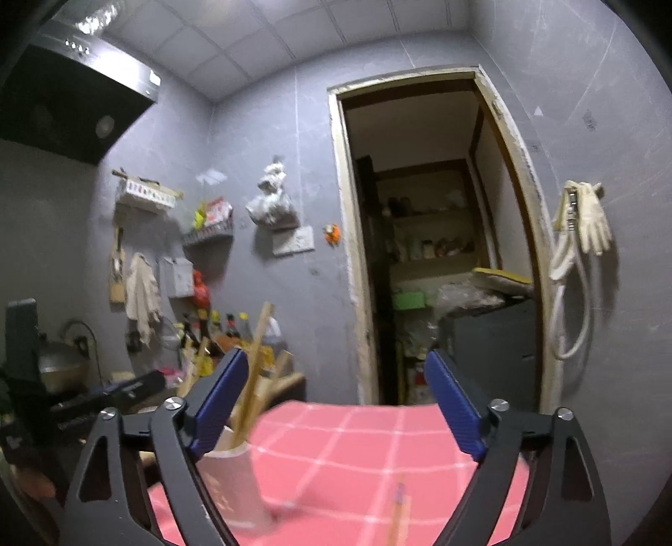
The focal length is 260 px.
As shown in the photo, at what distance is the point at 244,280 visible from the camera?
1.057 metres

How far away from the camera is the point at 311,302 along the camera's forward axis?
0.952 meters

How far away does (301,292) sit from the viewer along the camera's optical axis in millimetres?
967

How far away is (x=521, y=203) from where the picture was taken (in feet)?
2.608

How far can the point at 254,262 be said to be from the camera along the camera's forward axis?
1.044 meters

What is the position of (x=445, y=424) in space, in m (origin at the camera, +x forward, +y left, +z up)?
(0.390, -0.206, -0.265)

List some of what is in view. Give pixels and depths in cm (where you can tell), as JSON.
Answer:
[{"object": "caddy", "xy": [235, 483], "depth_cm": 18.6}, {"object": "loose chopstick", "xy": [397, 517]}]

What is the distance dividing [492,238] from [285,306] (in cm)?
166.2

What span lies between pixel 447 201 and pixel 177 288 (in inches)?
82.51

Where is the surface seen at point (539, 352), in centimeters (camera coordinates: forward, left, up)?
(74.4, -80.4, -28.0)

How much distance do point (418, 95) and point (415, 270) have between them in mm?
1433

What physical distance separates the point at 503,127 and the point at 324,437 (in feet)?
3.970

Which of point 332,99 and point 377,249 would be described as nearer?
point 332,99

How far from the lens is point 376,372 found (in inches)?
36.21

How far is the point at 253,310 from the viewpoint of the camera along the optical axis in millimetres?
1032

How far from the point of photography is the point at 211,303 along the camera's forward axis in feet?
3.672

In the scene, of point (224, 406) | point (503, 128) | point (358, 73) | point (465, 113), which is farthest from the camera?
point (465, 113)

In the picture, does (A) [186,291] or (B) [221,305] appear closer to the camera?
(A) [186,291]
